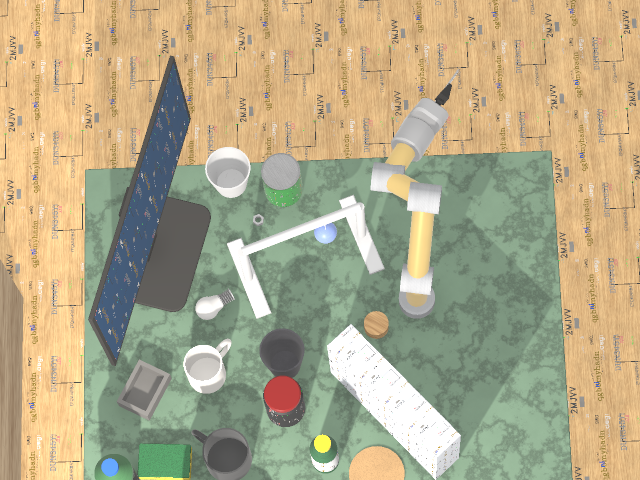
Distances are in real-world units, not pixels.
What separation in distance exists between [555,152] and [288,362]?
4.253 feet

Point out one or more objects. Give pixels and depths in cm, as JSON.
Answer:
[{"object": "cup", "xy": [228, 171], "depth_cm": 429.6}, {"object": "mug", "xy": [225, 453], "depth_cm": 412.5}]

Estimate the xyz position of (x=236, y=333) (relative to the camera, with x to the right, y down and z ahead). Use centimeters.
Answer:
(-15.8, 17.7, 420.0)

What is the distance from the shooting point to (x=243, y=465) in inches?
159.20

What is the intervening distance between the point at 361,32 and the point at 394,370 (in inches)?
61.51

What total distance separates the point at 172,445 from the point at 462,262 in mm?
653

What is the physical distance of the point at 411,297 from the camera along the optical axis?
4115mm

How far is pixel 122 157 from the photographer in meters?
5.268

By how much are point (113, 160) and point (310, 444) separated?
4.743 feet

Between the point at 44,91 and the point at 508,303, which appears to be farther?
the point at 44,91

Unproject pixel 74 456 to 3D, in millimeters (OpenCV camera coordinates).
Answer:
(-560, 494, 5050)

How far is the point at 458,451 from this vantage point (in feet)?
13.269

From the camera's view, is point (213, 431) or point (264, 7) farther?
point (264, 7)

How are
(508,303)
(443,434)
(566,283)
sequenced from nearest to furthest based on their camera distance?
(443,434)
(508,303)
(566,283)

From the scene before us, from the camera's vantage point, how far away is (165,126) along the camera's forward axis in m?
4.033

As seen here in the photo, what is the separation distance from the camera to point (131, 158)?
5.266 m

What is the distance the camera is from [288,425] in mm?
4123

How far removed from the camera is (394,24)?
5344mm
